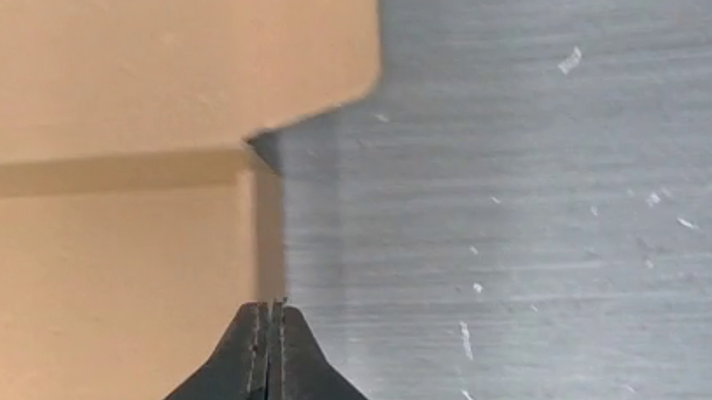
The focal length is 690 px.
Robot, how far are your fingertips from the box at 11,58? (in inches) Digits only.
8.4
